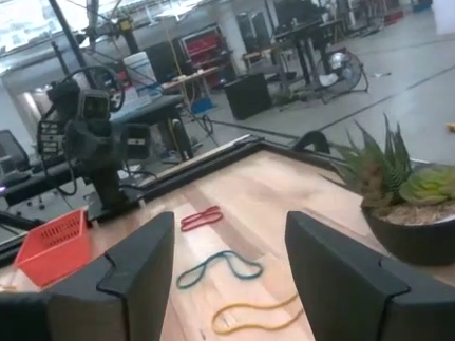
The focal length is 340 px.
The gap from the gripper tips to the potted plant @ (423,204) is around 26.9 centimeters.
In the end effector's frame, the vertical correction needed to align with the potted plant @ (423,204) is 8.1 centimeters down.
